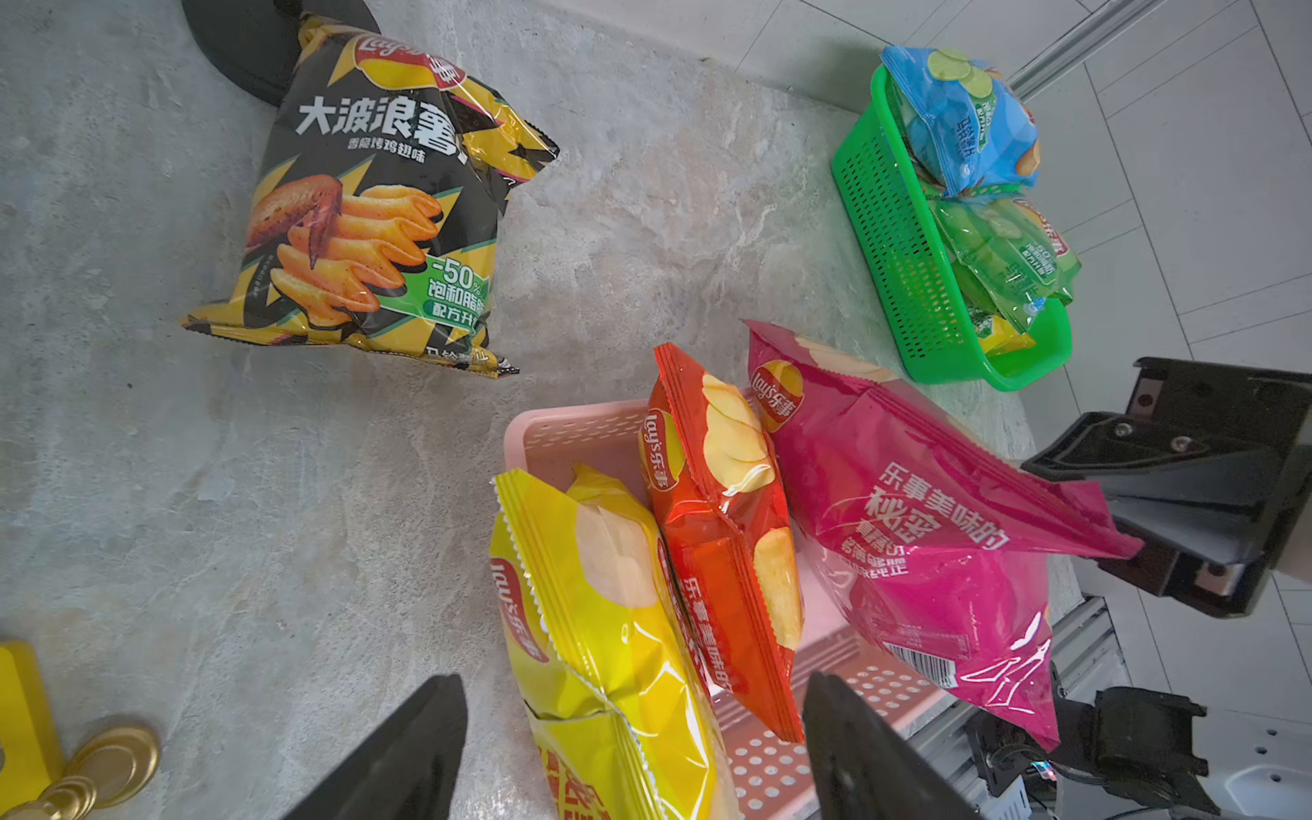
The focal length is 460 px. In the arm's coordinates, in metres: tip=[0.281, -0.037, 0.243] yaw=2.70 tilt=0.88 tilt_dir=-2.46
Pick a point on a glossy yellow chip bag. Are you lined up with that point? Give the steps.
Glossy yellow chip bag: pixel (589, 640)
Where the gripper would land if lowered vertically: (544, 650)
Error right in the picture ≈ 0.012 m
Error up in the picture ≈ 0.003 m
Picture right, in the arm's axes = (cos(yaw), sin(yaw)) = (cos(2.70), sin(2.70)) = (-0.904, 0.427)
Picture up, in the arm's axes = (-sin(yaw), cos(yaw)) = (-0.427, -0.904)
Move = error right × picture right + error up × picture up = 0.012 × (-0.904, 0.427) + 0.003 × (-0.427, -0.904) = (-0.012, 0.002) m
Target = tip + move = (0.281, -0.037) + (-0.012, 0.002) = (0.269, -0.035) m
Length of the move = √((-0.012)² + 0.002²) = 0.012 m
Lined up (within 0.02 m)? 0.012 < 0.02, so yes
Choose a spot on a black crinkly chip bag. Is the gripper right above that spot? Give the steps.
Black crinkly chip bag: pixel (370, 213)
Where the gripper would land if lowered vertically: (544, 650)
Error right in the picture ≈ -0.081 m
Error up in the picture ≈ 0.193 m
Picture right, in the arm's axes = (cos(yaw), sin(yaw)) = (cos(2.70), sin(2.70)) = (-0.904, 0.427)
Picture up, in the arm's axes = (-sin(yaw), cos(yaw)) = (-0.427, -0.904)
Move = error right × picture right + error up × picture up = -0.081 × (-0.904, 0.427) + 0.193 × (-0.427, -0.904) = (-0.009, -0.209) m
Target = tip + move = (0.281, -0.037) + (-0.009, -0.209) = (0.272, -0.246) m
Length of the move = √((-0.009)² + (-0.209)²) = 0.209 m
Lined up (within 0.02 m)? 0.209 ≥ 0.02, so no
